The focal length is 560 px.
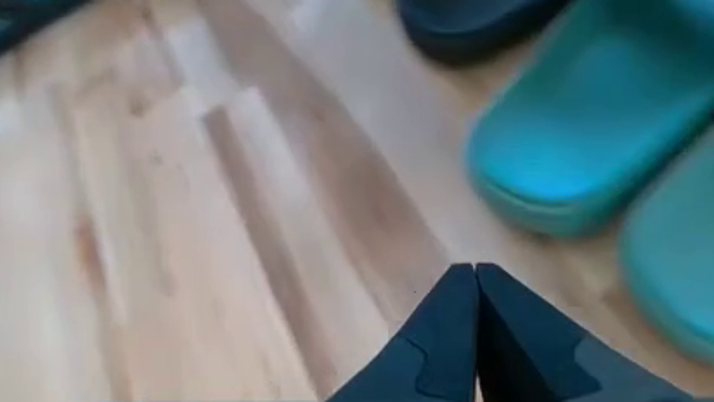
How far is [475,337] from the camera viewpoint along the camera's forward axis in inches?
3.04

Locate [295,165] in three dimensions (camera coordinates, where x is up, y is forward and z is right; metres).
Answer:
(0.021, 0.341, -0.035)

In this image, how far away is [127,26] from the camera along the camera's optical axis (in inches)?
19.08

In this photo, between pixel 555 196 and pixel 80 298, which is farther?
pixel 80 298

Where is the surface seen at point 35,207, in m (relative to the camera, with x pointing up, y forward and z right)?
(-0.004, 0.410, -0.216)

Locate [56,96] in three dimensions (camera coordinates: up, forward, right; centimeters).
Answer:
(8.2, 47.0, -23.3)

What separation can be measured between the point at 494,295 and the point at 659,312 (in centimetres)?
14.9

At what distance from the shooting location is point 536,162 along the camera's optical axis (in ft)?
0.792

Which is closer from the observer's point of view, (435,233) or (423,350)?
(423,350)

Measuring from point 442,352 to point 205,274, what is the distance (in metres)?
0.274

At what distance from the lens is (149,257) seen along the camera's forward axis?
1.142 ft

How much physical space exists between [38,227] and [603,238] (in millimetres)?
355

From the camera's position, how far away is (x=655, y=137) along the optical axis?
22.9 cm

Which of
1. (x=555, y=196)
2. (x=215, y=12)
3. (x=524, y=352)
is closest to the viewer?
(x=524, y=352)

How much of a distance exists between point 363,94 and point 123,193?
169mm

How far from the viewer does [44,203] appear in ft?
1.341

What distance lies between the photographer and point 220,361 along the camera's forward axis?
294 mm

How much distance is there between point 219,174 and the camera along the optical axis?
36.1 cm

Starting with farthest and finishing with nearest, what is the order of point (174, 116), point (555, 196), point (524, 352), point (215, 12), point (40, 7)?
point (40, 7), point (215, 12), point (174, 116), point (555, 196), point (524, 352)

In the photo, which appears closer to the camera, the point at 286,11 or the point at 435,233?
the point at 435,233

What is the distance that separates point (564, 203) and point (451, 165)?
0.266ft

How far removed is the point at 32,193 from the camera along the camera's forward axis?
16.49 inches

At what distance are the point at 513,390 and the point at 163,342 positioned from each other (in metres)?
0.273
